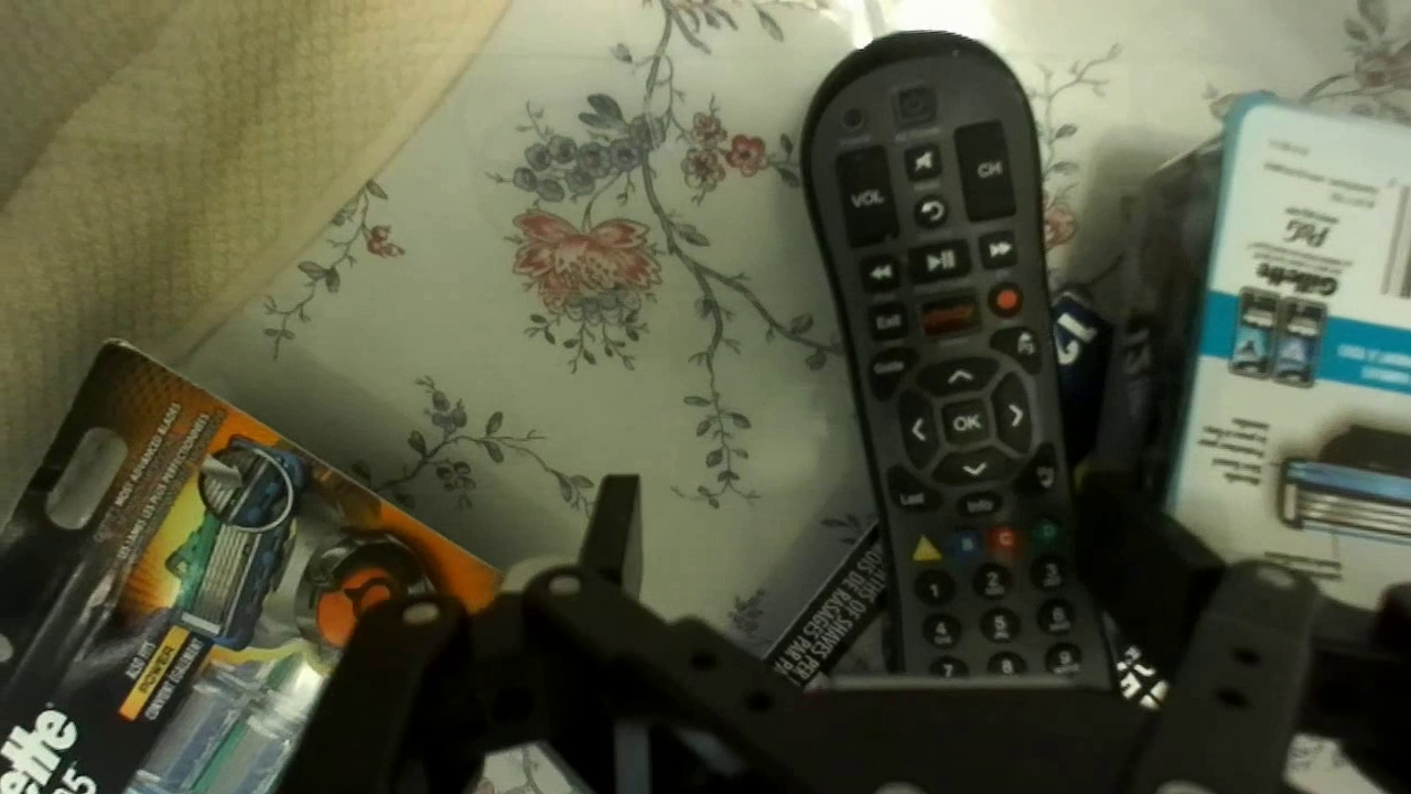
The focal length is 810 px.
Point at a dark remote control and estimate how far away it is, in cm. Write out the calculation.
Location: (918, 130)
Edges: (853, 381), (1054, 353)
Apparent size = sqrt((1054 - 853)^2 + (381 - 353)^2) = 203 px
Physical size ≈ 4.4 cm
Depth = focal length * physical size / apparent size = 810 * 4.4 / 203 = 17.6 cm
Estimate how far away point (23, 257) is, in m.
0.184
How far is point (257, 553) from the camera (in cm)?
21.3
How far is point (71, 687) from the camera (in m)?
0.223
